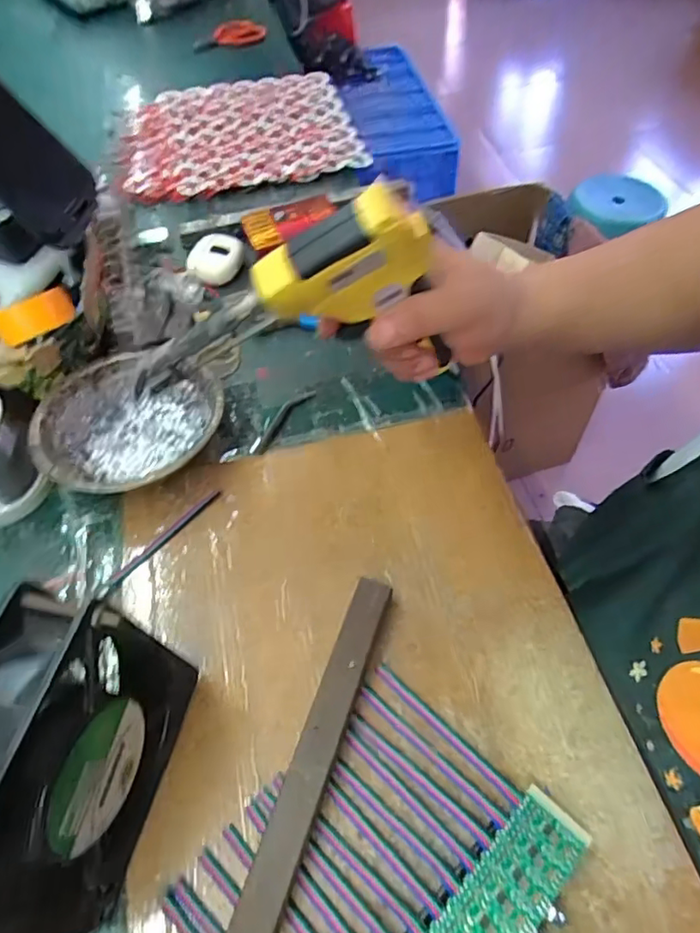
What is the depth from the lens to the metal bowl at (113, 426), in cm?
40.5
